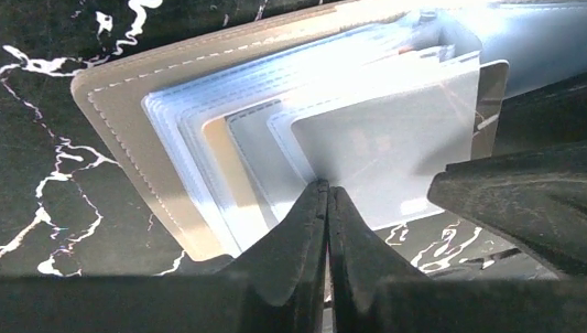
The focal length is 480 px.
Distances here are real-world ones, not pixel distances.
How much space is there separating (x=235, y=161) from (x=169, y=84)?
28mm

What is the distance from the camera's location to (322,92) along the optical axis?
113mm

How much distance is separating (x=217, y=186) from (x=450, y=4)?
3.04 inches

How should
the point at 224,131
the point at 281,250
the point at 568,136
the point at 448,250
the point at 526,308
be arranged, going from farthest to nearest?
1. the point at 448,250
2. the point at 568,136
3. the point at 224,131
4. the point at 281,250
5. the point at 526,308

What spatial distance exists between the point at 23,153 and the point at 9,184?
0.042 ft

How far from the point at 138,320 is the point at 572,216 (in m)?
0.120

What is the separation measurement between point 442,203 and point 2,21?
11.7 centimetres

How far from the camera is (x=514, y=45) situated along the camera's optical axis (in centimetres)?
12.2

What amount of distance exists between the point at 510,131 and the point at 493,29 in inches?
1.62

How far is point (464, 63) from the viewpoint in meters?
0.118

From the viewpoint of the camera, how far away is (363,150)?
137mm

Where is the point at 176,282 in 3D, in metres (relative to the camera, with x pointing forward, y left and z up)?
(0.034, 0.008, -0.008)

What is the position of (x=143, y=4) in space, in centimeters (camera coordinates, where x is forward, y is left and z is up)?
(9.2, 2.9, 3.1)

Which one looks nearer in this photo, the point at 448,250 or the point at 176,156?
the point at 176,156

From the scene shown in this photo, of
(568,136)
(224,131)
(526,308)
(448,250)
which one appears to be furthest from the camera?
(448,250)

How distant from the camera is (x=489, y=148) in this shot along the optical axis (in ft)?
0.499

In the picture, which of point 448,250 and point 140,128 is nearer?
point 140,128

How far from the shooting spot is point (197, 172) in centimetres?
12.8

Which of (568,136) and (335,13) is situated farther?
(568,136)

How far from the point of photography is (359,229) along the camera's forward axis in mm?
103

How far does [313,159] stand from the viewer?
0.440ft

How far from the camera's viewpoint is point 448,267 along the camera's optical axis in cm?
31.2

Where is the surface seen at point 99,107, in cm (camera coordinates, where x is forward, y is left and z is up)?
(10.7, 4.2, 1.3)
